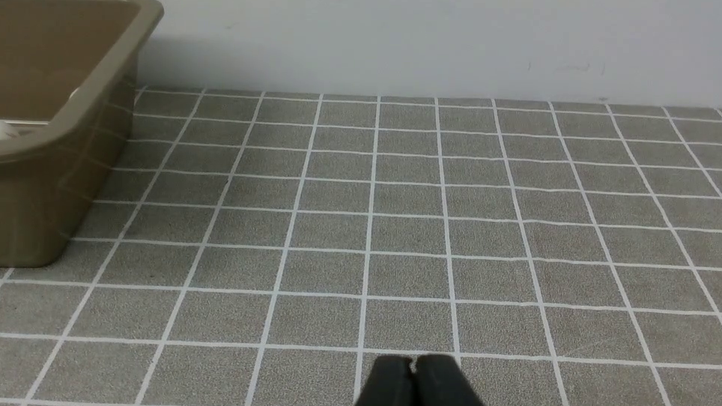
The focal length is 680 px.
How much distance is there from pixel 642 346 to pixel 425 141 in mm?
235

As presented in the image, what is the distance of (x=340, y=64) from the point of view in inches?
22.56

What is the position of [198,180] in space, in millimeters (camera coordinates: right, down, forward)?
(-110, -15, 468)

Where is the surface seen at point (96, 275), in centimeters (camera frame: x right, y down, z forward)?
(-14.6, 4.0, 38.3)

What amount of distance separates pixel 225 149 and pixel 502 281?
234 millimetres

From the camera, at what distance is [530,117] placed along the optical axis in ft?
1.82

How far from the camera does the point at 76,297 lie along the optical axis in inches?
14.48

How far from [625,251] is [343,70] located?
0.28m

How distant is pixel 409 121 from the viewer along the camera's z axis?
21.44 inches

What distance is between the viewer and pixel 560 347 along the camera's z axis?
13.30 inches

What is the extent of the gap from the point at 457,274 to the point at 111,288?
0.19 metres

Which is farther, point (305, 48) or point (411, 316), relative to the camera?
point (305, 48)

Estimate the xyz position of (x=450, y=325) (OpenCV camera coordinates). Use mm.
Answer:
(47, 64, 350)

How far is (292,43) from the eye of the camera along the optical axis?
22.23 inches

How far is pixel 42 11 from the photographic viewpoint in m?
0.48

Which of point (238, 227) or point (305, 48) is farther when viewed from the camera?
point (305, 48)

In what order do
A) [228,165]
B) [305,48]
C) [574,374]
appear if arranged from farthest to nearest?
[305,48], [228,165], [574,374]

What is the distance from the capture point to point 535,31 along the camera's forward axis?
0.55 m

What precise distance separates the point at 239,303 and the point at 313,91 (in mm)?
270

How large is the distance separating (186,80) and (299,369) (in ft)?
1.12

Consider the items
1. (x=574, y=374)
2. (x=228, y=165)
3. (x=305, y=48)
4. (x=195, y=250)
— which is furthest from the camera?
(x=305, y=48)

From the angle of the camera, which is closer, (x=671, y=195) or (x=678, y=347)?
(x=678, y=347)

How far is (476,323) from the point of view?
0.35 metres
